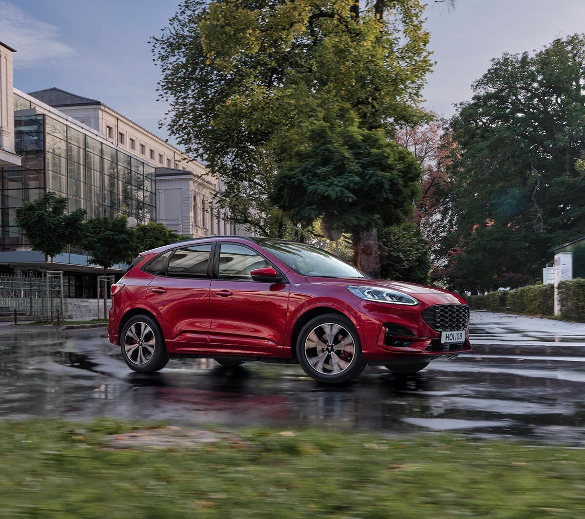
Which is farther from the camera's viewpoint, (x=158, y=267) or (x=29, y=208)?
(x=29, y=208)

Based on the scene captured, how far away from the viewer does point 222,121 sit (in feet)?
85.0

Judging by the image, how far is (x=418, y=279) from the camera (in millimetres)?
28766

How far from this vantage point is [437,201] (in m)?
61.7

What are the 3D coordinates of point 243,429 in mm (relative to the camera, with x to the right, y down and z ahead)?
(-352, 1223, 5402)

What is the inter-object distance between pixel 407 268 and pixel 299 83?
8049 mm

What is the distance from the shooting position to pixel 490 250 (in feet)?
167

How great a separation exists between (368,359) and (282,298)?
1.20 metres

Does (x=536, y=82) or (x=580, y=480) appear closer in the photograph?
(x=580, y=480)

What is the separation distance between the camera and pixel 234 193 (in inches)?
1330

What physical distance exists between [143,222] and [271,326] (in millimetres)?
55059

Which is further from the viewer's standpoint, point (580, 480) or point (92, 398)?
point (92, 398)

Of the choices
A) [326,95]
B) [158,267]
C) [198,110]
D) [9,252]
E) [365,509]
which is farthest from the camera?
[9,252]

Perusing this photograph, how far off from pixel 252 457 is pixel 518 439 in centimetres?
186

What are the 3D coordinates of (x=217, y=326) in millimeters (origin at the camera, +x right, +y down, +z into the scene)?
(-886, 794, 8852)

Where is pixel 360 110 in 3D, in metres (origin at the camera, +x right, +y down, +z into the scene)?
(2.26, -4.91, 24.80)

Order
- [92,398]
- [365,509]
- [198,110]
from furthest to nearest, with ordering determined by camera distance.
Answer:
[198,110] → [92,398] → [365,509]

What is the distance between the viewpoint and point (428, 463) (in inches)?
159

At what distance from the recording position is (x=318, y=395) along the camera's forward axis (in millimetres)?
7422

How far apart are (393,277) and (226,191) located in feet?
29.6

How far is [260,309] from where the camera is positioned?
8.51 metres

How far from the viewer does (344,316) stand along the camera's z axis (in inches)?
315

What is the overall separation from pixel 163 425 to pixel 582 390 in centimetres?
439
